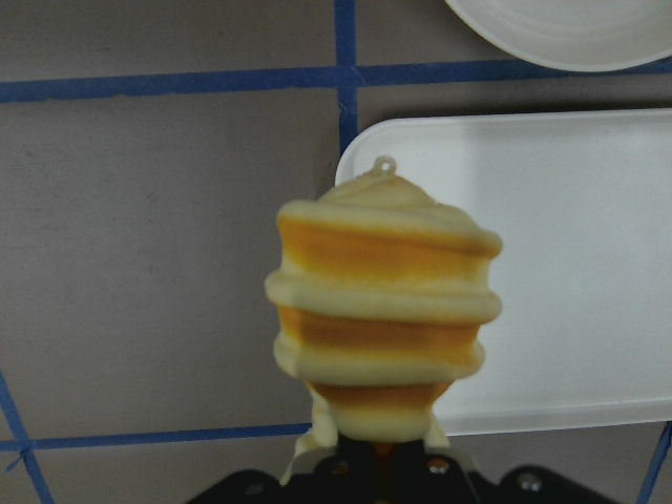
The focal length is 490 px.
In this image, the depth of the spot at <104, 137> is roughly 10.1 in.
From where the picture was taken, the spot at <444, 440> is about 5.2 in away.
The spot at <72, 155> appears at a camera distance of 10.2 in.
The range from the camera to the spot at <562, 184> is 10.9 in.
